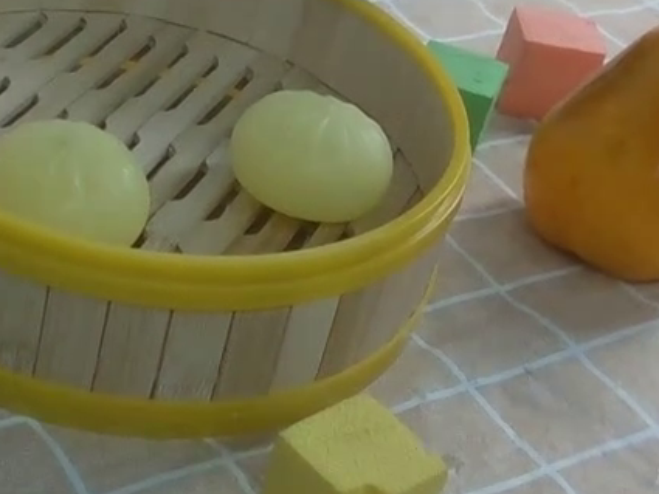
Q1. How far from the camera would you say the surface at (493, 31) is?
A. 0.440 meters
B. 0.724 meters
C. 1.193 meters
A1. B

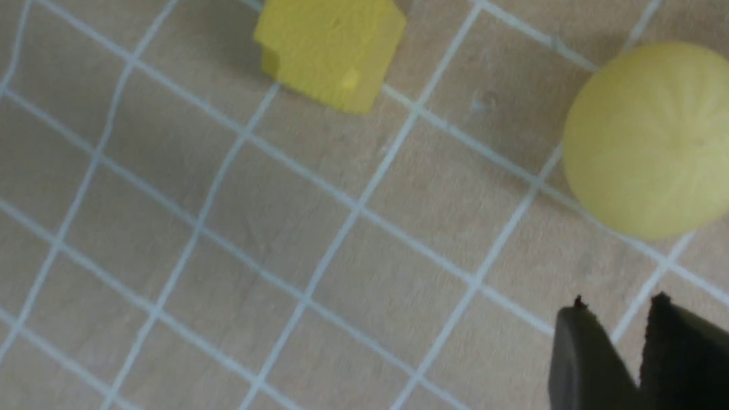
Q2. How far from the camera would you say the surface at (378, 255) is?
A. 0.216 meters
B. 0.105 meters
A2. A

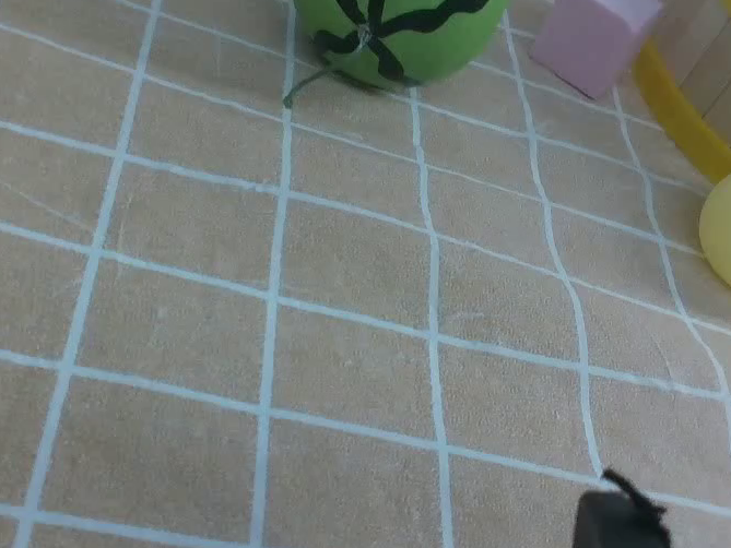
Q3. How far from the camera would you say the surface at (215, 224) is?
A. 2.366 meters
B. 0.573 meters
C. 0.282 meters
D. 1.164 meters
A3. C

